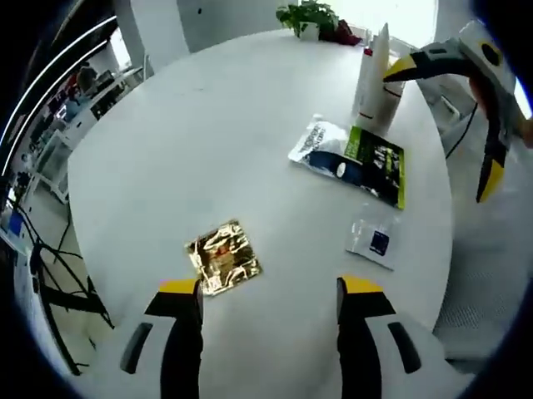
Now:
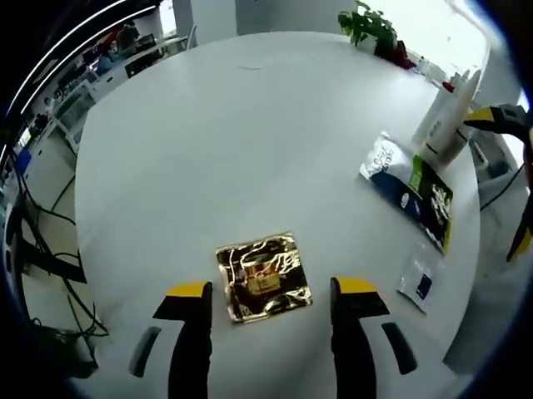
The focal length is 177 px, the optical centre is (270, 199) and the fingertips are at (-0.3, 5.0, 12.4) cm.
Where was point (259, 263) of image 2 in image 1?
[216, 246]
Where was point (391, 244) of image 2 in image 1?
[332, 211]
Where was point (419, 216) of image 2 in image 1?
[360, 180]
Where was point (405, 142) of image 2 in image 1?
[341, 117]
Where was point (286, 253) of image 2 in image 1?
[236, 235]
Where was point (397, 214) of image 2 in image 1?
[335, 183]
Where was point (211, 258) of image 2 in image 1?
[183, 251]
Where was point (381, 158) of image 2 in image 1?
[312, 139]
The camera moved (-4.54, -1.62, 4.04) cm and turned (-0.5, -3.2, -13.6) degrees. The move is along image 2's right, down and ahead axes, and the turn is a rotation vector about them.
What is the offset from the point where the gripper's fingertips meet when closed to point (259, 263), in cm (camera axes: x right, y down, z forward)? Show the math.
In image 1: (216, 246)
Lens distortion: too large to triangulate
Depth by eye ≈ 12.9 cm
Right of the camera ≈ -0.8 cm
Down from the camera ≈ 4.9 cm
Offset = (right, down, depth) - fingertips = (-0.8, 4.9, 12.9) - (-0.3, 5.0, 12.4) = (-0.5, -0.1, 0.5) cm
Between the fingers? yes
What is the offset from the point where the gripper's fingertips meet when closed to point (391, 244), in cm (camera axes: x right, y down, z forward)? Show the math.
In image 1: (332, 211)
Lens distortion: too large to triangulate
Depth by eye ≈ 13.5 cm
Right of the camera ≈ 11.6 cm
Down from the camera ≈ 4.4 cm
Offset = (right, down, depth) - fingertips = (11.6, 4.4, 13.5) - (-0.3, 5.0, 12.4) = (11.9, -0.6, 1.1) cm
Between the fingers? no
